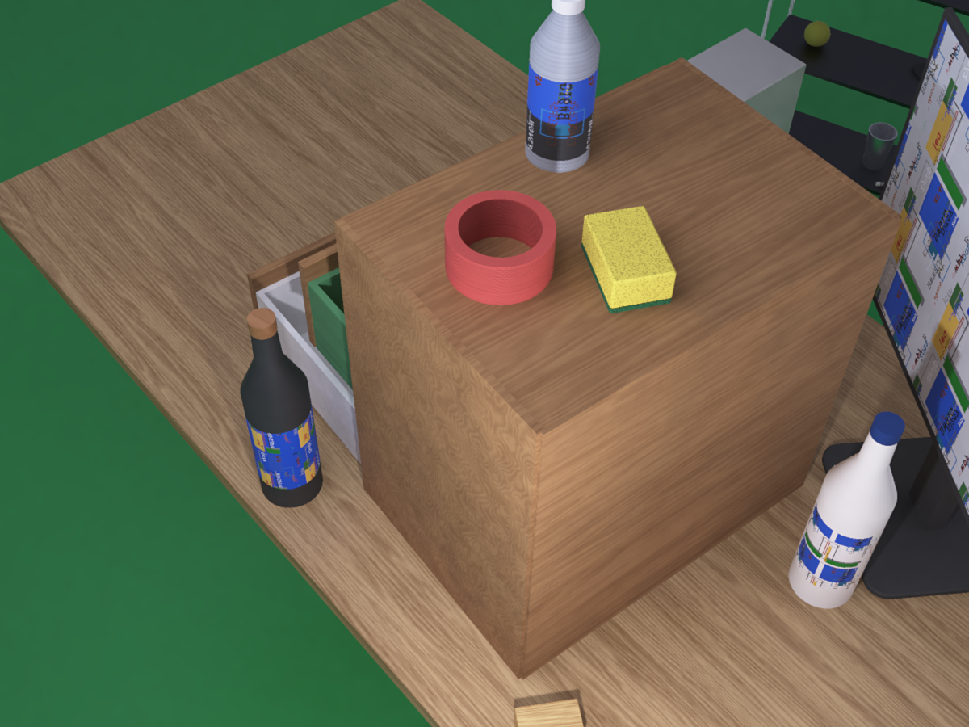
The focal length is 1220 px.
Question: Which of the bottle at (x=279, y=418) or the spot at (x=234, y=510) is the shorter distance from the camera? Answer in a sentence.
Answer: The bottle at (x=279, y=418) is in front.

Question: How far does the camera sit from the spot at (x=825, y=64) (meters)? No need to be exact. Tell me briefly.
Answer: About 3.0 meters.

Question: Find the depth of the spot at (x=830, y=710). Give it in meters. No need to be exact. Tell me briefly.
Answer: 1.3 meters from the camera.

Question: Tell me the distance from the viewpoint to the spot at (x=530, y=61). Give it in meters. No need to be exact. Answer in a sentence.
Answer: That's 1.1 meters.

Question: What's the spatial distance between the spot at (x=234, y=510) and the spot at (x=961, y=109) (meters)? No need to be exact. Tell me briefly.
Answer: Looks like 1.6 meters.

